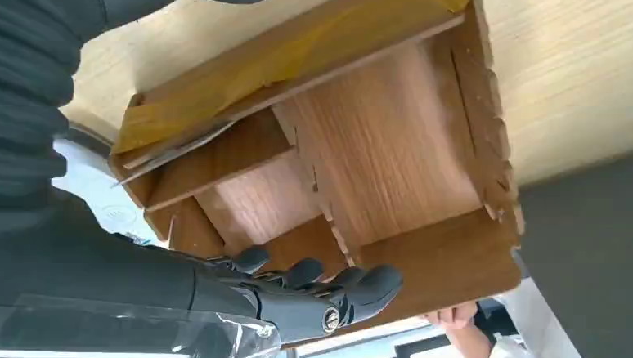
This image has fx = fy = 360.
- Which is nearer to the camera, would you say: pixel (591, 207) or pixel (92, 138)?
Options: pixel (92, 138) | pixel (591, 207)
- pixel (92, 138)
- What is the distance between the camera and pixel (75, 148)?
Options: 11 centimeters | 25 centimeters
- 25 centimeters
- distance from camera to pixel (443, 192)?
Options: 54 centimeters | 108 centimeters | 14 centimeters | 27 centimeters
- 27 centimeters
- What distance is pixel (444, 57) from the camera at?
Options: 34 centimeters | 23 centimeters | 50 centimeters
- 23 centimeters
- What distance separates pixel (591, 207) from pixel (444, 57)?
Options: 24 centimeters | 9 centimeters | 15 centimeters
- 24 centimeters
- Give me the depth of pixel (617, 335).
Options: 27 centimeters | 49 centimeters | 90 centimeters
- 27 centimeters
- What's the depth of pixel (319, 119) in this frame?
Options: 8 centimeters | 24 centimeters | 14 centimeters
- 24 centimeters
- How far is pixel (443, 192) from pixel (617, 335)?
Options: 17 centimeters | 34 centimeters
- 17 centimeters
